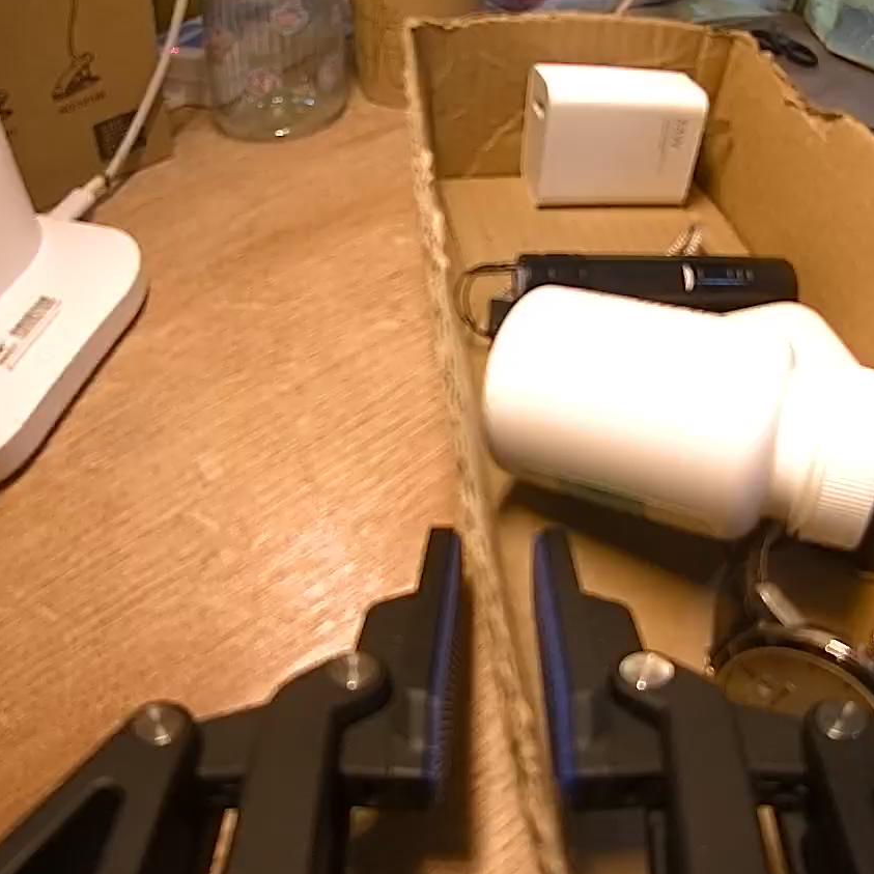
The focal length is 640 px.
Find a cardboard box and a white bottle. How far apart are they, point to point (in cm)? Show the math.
Cardboard box: pixel (54, 28), depth ≈ 16.2 cm
White bottle: pixel (681, 417), depth ≈ 10.4 cm
Gap in the image plane ≈ 23.3 cm
Depth gap = 16.2 - 10.4 = 5.8 cm
Straight-line distance = √(gap in the image plane² + depth gap²) = √(23.3² + 5.8²) = 24.0 cm
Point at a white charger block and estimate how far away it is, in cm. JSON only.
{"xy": [607, 136], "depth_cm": 19.2}
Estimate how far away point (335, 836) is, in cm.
5.6
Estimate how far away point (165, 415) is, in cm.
15.2
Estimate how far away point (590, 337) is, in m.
0.116
